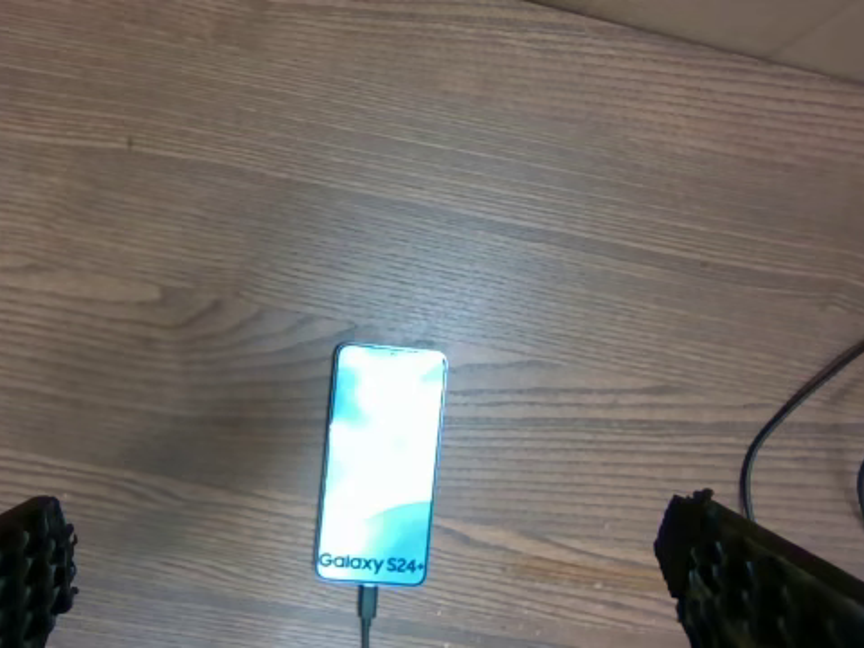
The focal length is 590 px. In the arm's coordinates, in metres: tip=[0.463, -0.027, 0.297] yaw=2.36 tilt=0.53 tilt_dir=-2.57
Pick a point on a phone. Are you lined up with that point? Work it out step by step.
Phone: pixel (387, 386)
Where the gripper would land: (299, 401)
Error right in the picture ~ 0.058 m
Error up in the picture ~ 0.011 m
Picture right, in the arm's axes = (cos(yaw), sin(yaw)) = (cos(2.36), sin(2.36)) = (-0.710, 0.704)
Picture up, in the arm's axes = (-sin(yaw), cos(yaw)) = (-0.704, -0.710)
Move = error right * picture right + error up * picture up = 0.058 * (-0.710, 0.704) + 0.011 * (-0.704, -0.710) = (-0.049, 0.033) m
Goal = tip + move = (0.463, -0.027) + (-0.049, 0.033) = (0.414, 0.006) m
Distance to move = sqrt((-0.049)**2 + 0.033**2) = 0.059 m
Lined up (within 0.02 m)? 0.059 >= 0.02, so no
